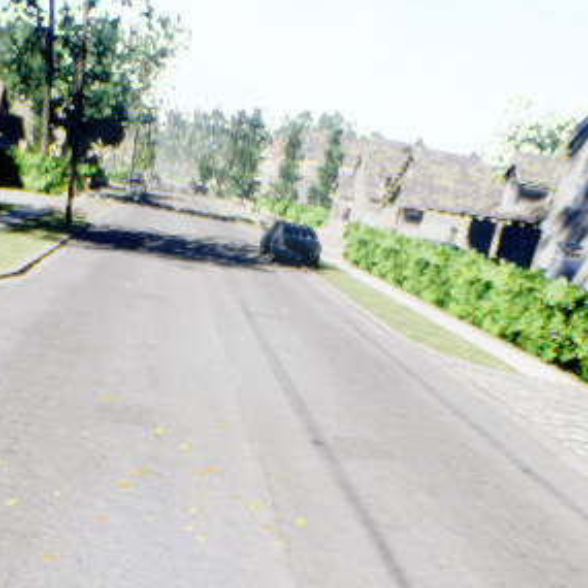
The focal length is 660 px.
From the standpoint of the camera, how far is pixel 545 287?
57.1 feet

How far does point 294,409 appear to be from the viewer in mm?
8935

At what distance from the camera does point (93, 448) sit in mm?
6247

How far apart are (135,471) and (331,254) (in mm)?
32885

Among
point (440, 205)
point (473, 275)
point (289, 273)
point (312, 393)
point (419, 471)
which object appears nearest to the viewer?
point (419, 471)

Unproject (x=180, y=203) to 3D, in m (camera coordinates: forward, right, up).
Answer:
(70.20, -11.93, 8.76)

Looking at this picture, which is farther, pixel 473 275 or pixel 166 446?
pixel 473 275

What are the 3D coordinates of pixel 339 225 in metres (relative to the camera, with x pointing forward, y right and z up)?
(73.73, 4.32, 6.43)

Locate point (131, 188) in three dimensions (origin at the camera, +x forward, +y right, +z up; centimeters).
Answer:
(6288, -1527, 925)

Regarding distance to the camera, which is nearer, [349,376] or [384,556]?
[384,556]

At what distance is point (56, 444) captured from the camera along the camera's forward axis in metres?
6.15

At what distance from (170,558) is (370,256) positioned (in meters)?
26.6

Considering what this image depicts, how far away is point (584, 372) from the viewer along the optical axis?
14.7 m

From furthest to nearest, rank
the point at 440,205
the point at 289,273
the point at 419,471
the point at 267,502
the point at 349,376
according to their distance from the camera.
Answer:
the point at 440,205 → the point at 289,273 → the point at 349,376 → the point at 419,471 → the point at 267,502

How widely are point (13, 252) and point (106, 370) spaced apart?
9571 millimetres

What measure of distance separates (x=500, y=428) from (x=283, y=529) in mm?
5571

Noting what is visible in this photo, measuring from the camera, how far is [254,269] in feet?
80.9

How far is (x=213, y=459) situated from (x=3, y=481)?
222 cm

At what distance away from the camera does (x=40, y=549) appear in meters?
4.30

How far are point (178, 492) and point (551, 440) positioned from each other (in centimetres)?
642

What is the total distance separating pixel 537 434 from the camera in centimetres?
1016

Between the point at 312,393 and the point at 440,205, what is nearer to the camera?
the point at 312,393

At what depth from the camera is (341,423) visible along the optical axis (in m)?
8.74
